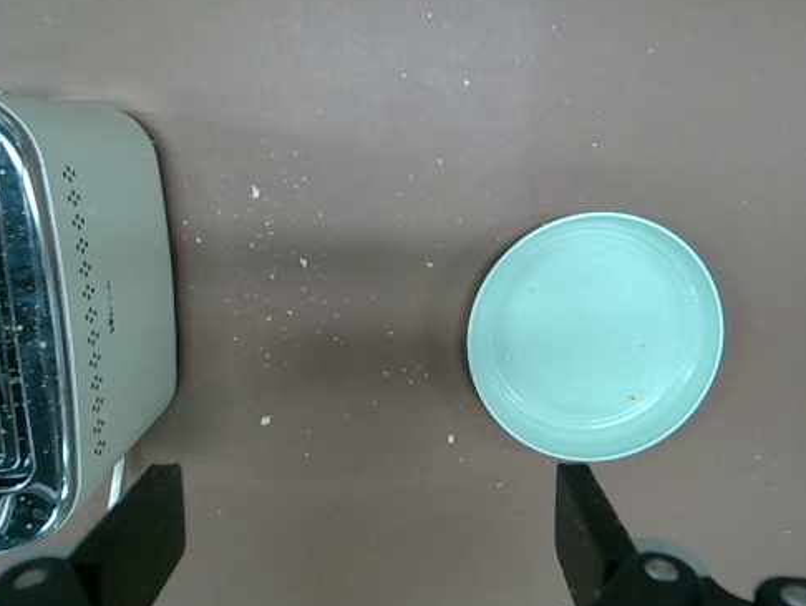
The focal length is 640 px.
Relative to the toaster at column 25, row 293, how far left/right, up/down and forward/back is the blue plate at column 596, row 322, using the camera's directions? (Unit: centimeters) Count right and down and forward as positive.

+33.8, +4.1, +19.2

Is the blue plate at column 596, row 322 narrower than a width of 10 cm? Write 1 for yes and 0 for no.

0

